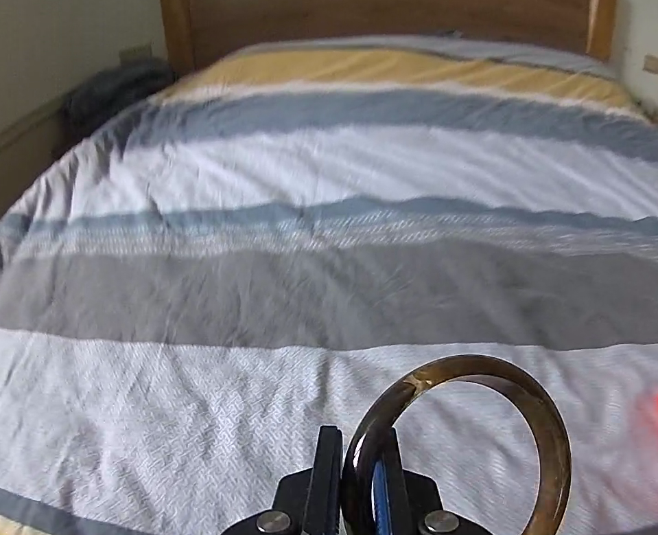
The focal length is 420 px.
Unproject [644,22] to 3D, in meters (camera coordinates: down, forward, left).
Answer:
(-1.206, 1.288, -1.380)

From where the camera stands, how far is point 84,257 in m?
0.521

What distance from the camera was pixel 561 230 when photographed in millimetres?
499

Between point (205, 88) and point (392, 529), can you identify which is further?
point (205, 88)

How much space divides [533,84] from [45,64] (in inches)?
72.57

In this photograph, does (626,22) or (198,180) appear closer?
(198,180)

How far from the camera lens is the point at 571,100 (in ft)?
3.544

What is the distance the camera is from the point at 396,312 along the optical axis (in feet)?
1.281

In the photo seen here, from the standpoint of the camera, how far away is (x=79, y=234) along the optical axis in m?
0.575

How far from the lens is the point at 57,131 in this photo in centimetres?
147.6

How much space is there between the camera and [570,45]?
4.567 ft

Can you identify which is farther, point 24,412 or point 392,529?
point 24,412

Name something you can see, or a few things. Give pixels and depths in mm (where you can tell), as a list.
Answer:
- dark smoky-brown translucent round bangle [543,447]
- wooden headboard [389,1]: 1414 mm

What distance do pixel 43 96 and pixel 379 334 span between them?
178.2 centimetres

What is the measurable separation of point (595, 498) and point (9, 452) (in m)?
0.483

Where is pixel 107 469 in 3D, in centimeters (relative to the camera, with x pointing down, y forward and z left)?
(14.9, 27.1, 17.7)

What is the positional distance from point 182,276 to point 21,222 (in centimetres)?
43.1

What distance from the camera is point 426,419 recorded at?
294 millimetres
